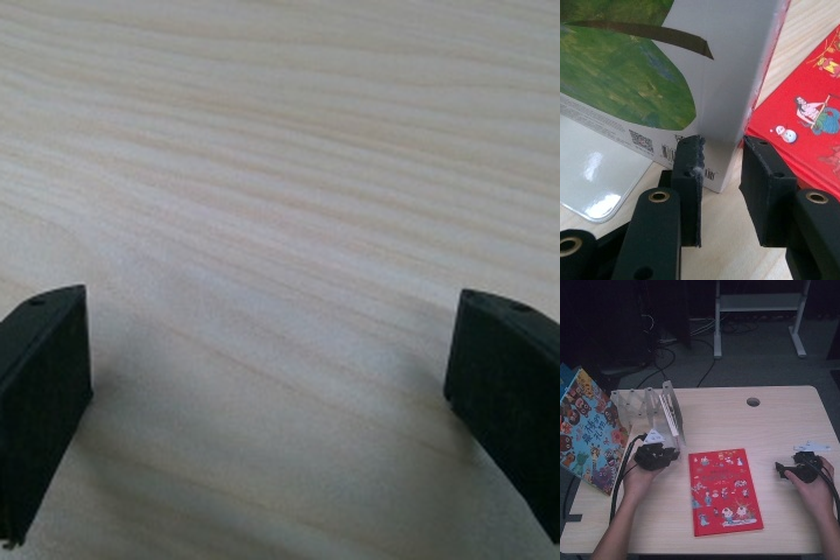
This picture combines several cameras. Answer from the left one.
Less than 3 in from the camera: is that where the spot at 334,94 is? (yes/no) no
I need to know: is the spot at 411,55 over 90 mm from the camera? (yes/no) yes
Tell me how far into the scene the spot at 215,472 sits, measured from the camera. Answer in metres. 0.095 m
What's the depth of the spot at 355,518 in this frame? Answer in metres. 0.094 m
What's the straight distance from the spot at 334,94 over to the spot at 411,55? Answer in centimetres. 3.2 cm
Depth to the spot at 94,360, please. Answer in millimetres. 103 mm
